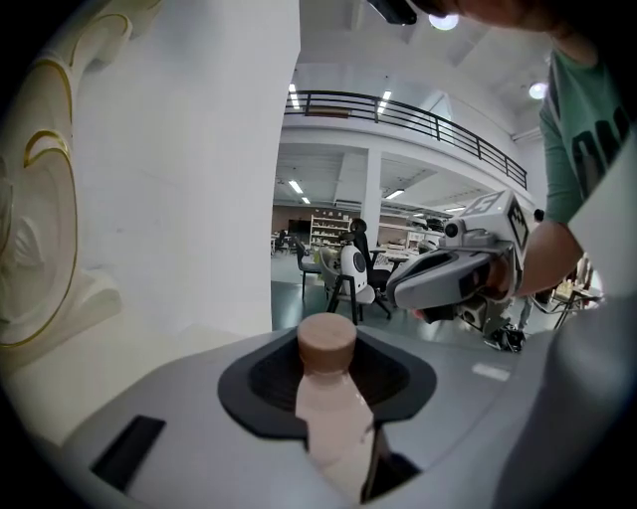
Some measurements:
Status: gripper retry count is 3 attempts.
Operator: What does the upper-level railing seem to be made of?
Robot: Dark painted metal
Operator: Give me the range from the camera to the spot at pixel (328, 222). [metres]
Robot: about 4.79 metres
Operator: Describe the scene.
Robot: A wide-angle wrist view shows a large, bright indoor space with white walls, an upper level with a dark railing, and chairs and shelves in the background. On the right, a person in a green top has a grey and white handheld device at their hand. Ornate white furniture with gold trim stands on the left, and a pale pinkish object with a rounded end is in the foreground.
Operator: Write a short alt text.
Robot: Fisheye view of a bright two-level workspace with a person in green using a handheld gripper device.
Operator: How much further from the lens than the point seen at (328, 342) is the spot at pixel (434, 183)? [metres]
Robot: about 2.87 metres
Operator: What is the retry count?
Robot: 3 attempts
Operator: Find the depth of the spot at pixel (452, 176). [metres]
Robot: about 2.28 metres
